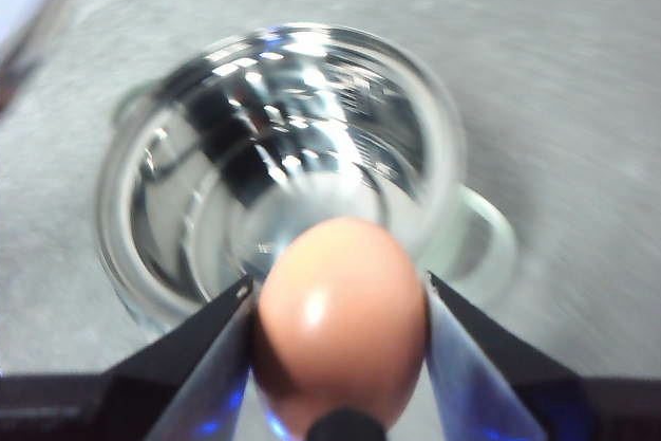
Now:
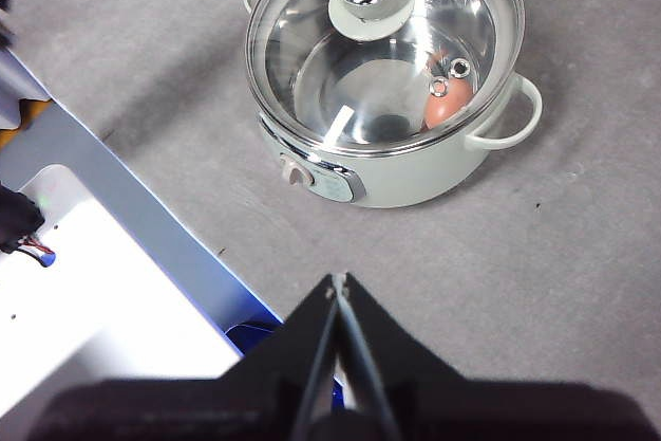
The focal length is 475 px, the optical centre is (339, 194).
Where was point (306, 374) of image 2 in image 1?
on the gripper
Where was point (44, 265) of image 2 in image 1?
out of view
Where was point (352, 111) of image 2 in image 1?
[258, 250]
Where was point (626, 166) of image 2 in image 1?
[638, 289]
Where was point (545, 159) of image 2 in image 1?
[527, 288]
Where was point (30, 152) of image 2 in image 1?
out of view
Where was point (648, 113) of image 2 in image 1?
[648, 213]
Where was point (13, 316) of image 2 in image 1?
out of view
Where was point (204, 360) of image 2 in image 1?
out of view
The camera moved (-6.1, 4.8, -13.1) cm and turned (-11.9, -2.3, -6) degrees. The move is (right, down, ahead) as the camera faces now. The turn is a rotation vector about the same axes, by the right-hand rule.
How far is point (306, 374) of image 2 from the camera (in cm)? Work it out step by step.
In image 1: it moves with the camera, so can't triangulate
Depth by eye ~ 8.0 cm
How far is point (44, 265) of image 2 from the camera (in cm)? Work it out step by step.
In image 1: out of view, so can't triangulate
Depth by eye ~ 53.6 cm
